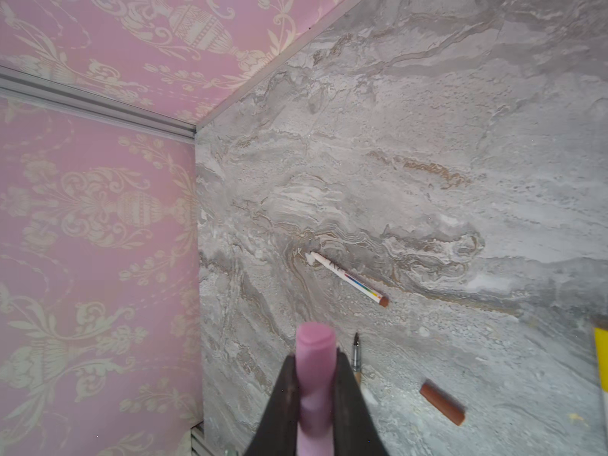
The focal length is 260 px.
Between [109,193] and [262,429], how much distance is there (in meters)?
0.690

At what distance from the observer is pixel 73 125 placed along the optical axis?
1.828ft

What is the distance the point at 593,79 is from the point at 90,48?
0.666 m

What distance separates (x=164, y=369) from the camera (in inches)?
25.23

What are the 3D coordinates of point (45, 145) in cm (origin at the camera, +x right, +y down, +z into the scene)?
(-51.0, -15.3, 52.4)

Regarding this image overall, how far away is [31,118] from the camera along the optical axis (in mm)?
512

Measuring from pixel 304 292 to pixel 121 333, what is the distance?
46.4 centimetres

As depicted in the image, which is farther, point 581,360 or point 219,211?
point 219,211

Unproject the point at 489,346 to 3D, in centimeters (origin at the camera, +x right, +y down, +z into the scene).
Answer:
(17.3, 10.3, 23.4)

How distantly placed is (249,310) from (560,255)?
45.0cm

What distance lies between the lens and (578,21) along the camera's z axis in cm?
19.2

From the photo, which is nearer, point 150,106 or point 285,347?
point 285,347

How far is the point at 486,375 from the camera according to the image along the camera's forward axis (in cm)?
23.6

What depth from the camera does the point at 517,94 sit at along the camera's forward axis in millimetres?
219

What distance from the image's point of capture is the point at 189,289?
2.298ft

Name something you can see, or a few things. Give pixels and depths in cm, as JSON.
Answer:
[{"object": "pink cap", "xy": [315, 374], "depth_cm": 7.6}]

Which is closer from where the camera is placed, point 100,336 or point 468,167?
point 468,167

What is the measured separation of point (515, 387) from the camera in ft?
0.724
